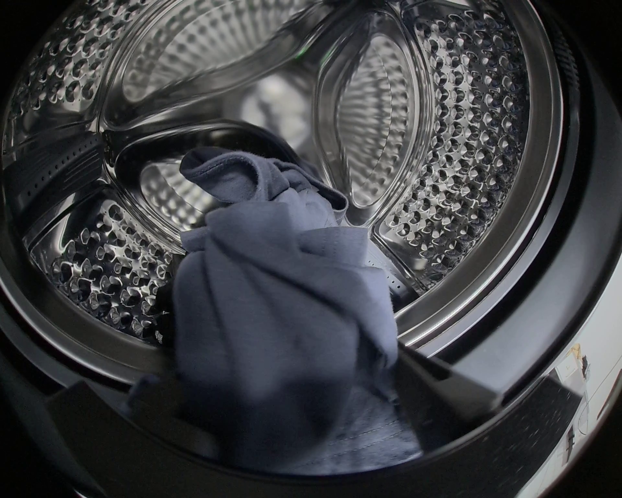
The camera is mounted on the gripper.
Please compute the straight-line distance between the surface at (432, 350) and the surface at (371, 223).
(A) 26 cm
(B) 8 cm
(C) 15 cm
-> (A)
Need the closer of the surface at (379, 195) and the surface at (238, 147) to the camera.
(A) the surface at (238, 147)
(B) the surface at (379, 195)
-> (A)
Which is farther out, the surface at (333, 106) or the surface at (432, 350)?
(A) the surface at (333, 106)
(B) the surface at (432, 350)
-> (A)
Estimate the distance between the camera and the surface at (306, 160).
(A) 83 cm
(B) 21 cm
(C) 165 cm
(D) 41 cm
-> (B)
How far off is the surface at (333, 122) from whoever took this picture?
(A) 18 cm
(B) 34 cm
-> (A)
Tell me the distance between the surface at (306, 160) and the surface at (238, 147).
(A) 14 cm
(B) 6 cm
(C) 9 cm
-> (C)
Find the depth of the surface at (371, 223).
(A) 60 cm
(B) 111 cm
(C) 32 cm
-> (C)
